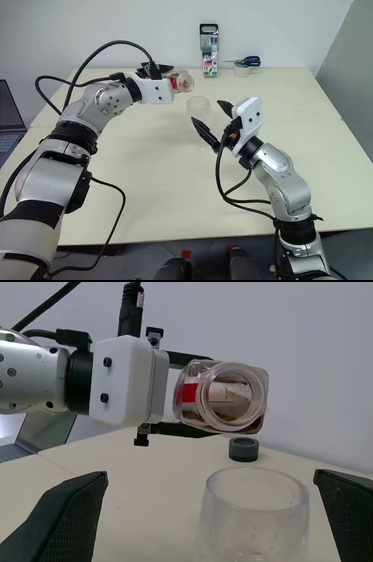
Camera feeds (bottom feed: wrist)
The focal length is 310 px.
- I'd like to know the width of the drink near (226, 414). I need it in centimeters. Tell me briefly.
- The breadth of the drink near (226, 414) is about 5 centimeters.
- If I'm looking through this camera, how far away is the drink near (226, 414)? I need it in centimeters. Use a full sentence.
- The range from the camera to the drink near (226, 414) is 18 centimeters.
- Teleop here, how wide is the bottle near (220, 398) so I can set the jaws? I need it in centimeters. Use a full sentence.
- To fit around the bottle near (220, 398), the fingers should spread 5 centimeters.
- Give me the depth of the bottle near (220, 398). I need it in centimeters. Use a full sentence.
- Looking through the camera, the bottle near (220, 398) is about 18 centimeters away.
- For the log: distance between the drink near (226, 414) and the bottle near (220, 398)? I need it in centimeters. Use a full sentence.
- The direct distance between the drink near (226, 414) and the bottle near (220, 398) works out to 1 centimeter.
